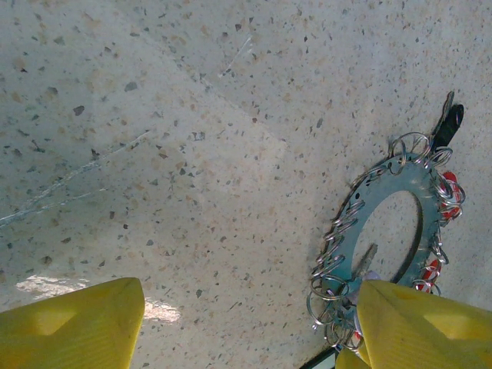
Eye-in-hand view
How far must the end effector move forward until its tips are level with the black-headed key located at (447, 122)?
~15.7 centimetres
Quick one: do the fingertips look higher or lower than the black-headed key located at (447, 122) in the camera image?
lower
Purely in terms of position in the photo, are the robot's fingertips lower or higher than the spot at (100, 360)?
higher
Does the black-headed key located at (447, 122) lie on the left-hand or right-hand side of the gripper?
right
